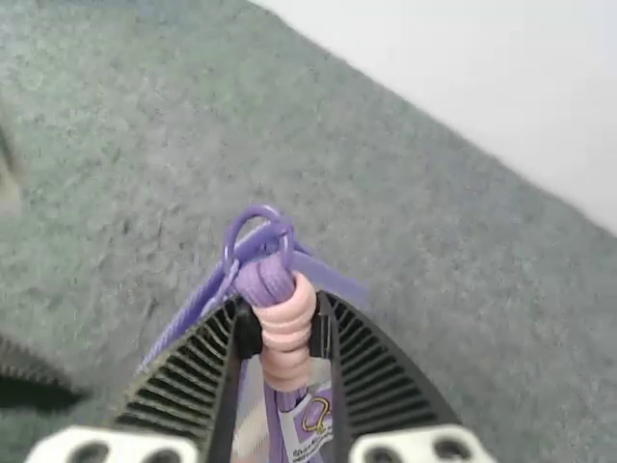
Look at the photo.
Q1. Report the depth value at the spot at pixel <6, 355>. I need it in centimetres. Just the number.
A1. 15.9

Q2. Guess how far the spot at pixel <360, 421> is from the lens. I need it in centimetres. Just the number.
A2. 8.3

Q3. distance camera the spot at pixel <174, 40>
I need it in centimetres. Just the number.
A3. 51.3

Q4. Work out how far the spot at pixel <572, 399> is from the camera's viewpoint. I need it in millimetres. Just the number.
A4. 387

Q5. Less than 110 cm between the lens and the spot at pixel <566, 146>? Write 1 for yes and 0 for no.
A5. 1

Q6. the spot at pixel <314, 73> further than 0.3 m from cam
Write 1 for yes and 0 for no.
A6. 1

